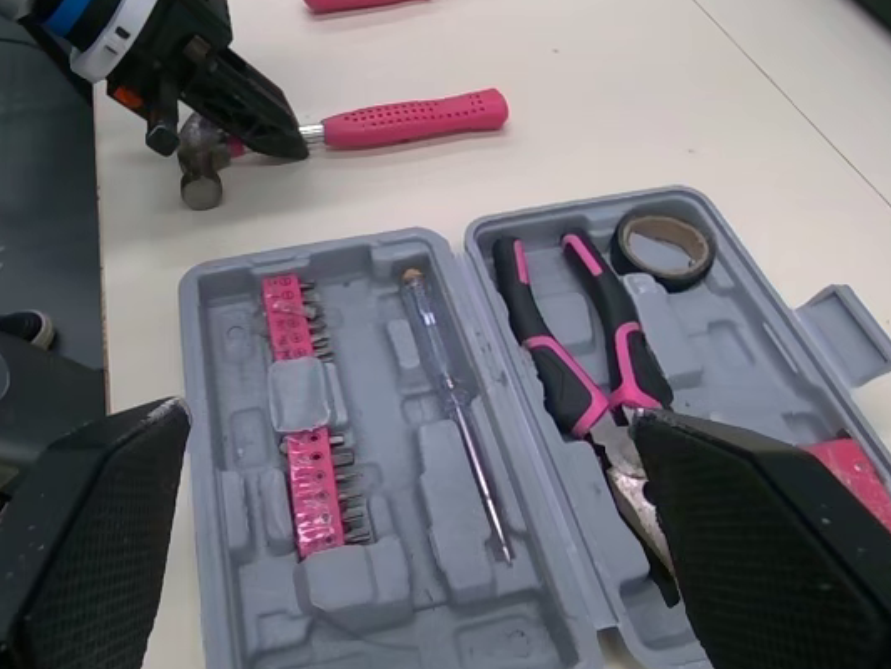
[INFO] the tape roll camera range: 12.1 inches.
[INFO] the tape roll aperture needed: 1.7 inches.
[INFO] the thin screwdriver at pixel (415, 290) camera range: 11.4 inches.
